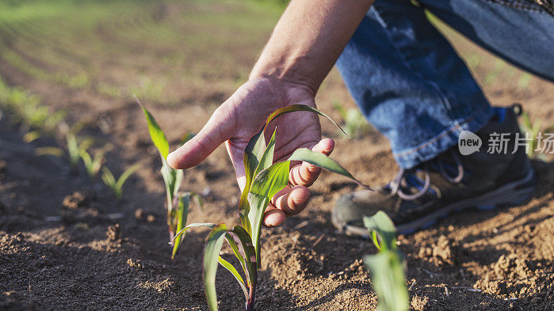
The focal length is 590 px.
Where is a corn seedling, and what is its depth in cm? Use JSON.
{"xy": [254, 210], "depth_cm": 59.2}
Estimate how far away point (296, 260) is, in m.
0.704
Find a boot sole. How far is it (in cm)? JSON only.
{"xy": [478, 202], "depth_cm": 87.3}
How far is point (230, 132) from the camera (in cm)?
63.3
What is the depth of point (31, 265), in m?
0.649
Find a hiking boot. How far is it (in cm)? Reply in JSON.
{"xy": [448, 183], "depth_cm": 84.8}
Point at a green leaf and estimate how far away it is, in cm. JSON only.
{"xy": [212, 268], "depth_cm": 51.3}
